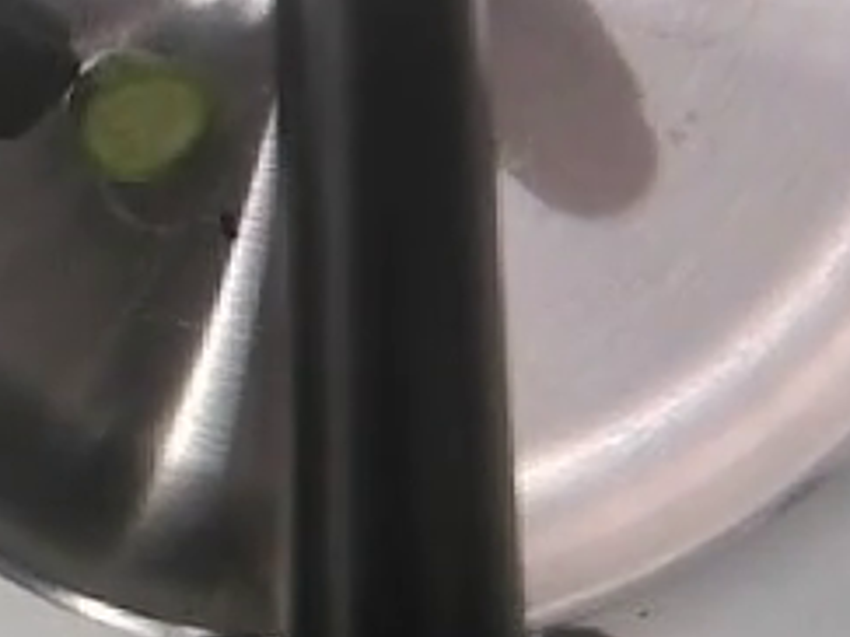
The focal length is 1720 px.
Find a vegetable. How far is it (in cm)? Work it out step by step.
Pixel: (145, 110)
Edge pixels: (78, 119), (211, 119)
Size in pixels = 211 − 78 = 133 px
Actual size ≈ 2.4 cm
Distance from the camera = focal length × actual size / size in pixels = 1720 × 2.4 / 133 = 31.0 cm
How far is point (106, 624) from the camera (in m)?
0.313
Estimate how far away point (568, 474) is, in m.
0.281
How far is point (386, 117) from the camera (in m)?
0.112
